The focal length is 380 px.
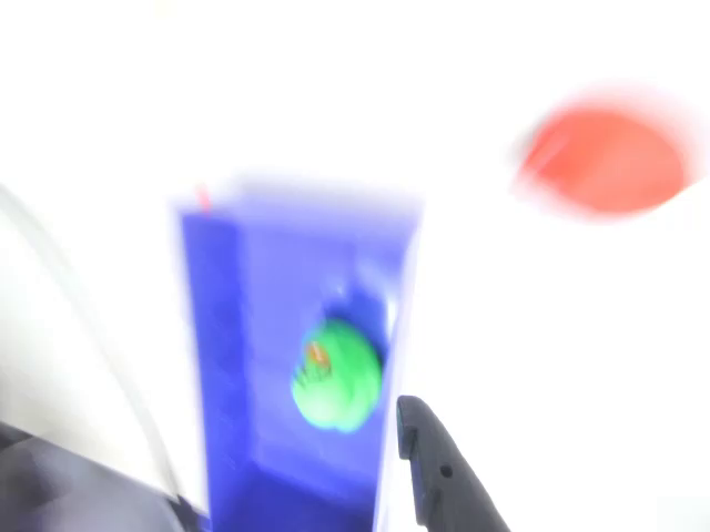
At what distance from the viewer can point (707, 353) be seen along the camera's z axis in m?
0.186
